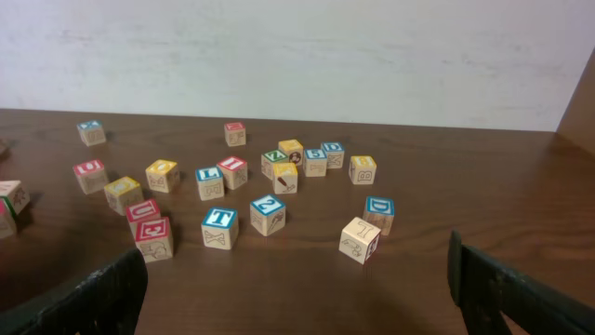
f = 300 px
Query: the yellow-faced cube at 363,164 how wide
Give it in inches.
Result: 1.4 in.
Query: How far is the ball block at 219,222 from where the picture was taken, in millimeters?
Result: 308 mm.
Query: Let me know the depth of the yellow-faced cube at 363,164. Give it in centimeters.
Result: 42.4 cm.
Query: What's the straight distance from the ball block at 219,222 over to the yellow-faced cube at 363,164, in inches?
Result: 8.5 in.
